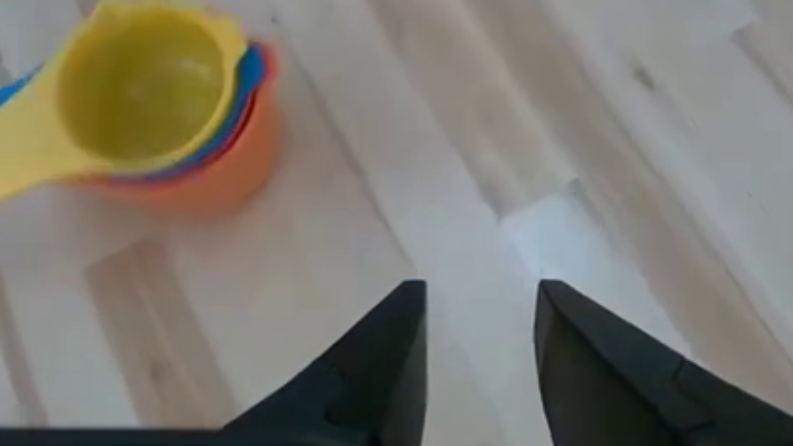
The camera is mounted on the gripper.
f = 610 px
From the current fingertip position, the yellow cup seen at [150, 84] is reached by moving 0.13 meters left, 0.01 meters up and 0.17 meters forward.
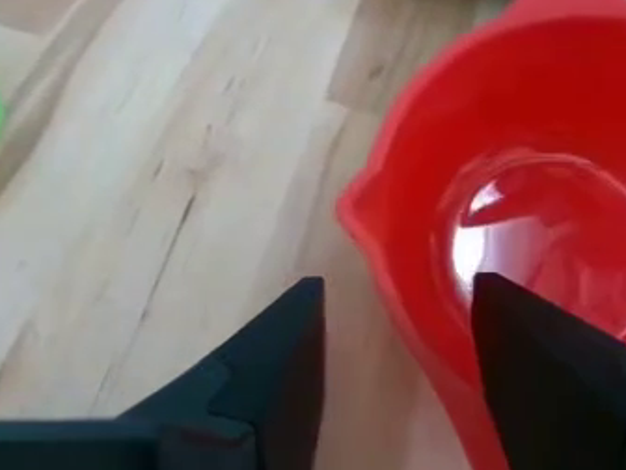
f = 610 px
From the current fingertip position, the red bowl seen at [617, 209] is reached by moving 0.05 meters right, 0.01 meters up and 0.03 meters forward.
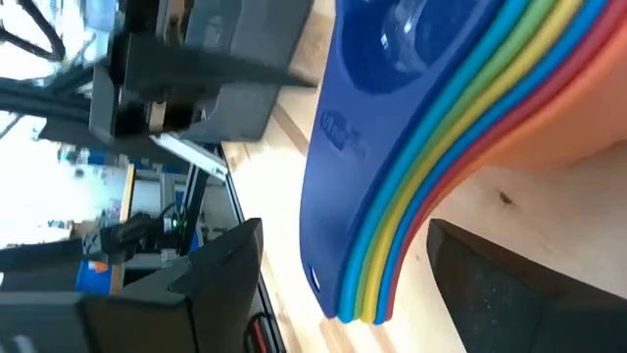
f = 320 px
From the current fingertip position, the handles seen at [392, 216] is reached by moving 0.01 meters right, 0.02 meters up and 0.02 meters back.
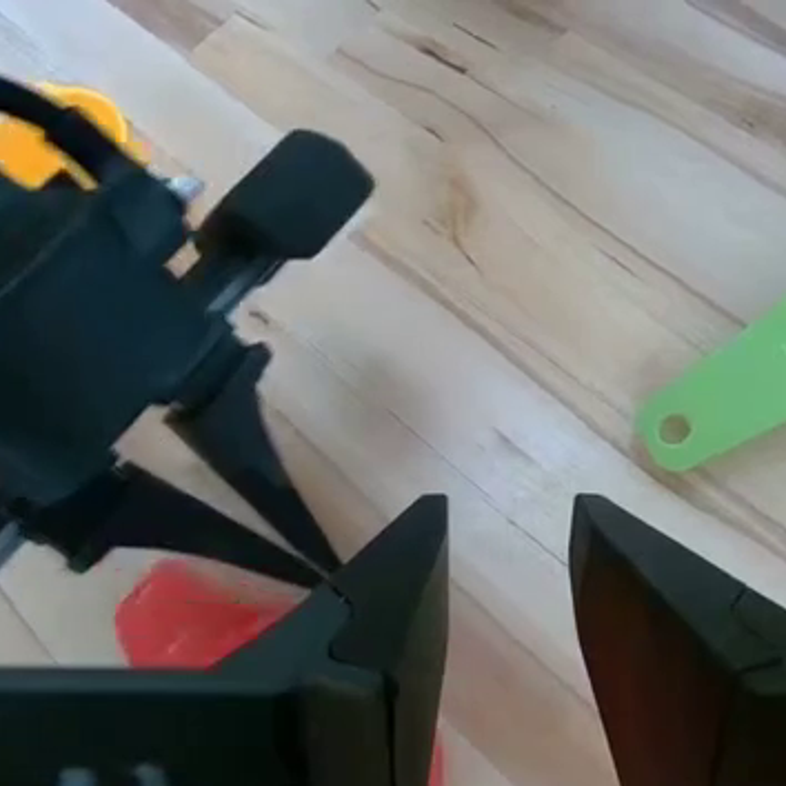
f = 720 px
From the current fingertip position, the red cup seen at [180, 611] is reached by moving 0.10 meters left, 0.10 meters down and 0.11 meters forward.
